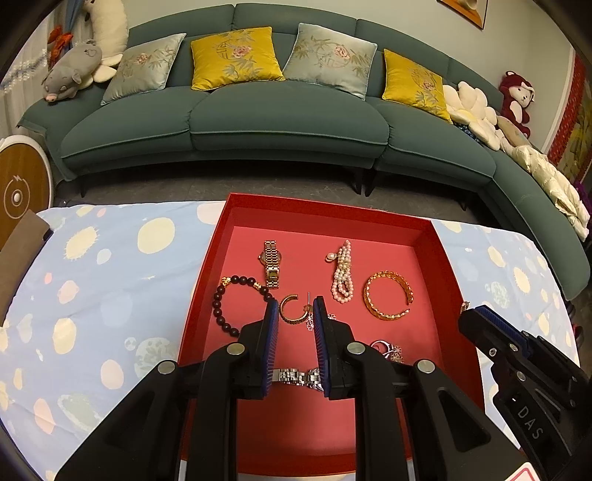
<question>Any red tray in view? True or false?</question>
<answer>true</answer>
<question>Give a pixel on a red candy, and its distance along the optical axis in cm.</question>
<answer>No red candy in view, so I can't say.</answer>
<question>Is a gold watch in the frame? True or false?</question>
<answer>true</answer>
